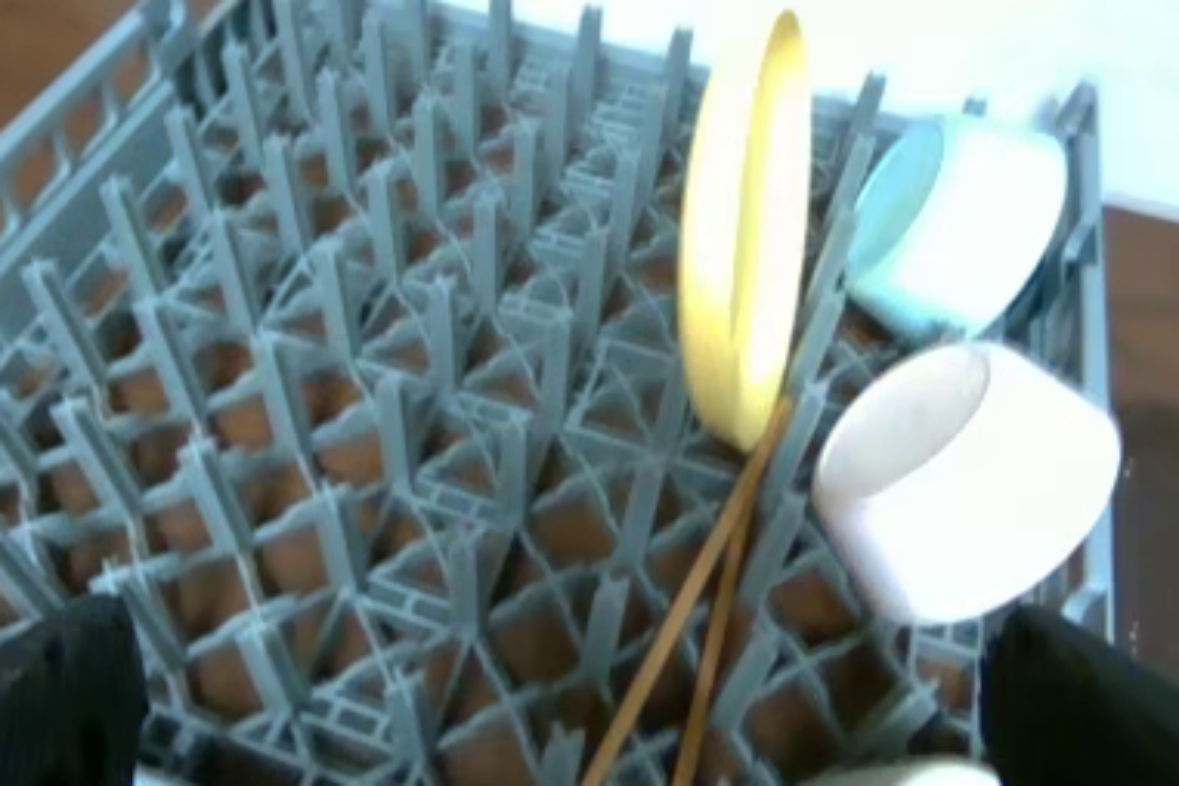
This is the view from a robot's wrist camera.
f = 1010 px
Would panning the wrist camera slightly left bring the white bowl at pixel (963,478) nearer the image centre? No
Sliding the camera sideways to get the white bowl at pixel (963,478) out of the shot quickest, which way should it move, left or right? Left
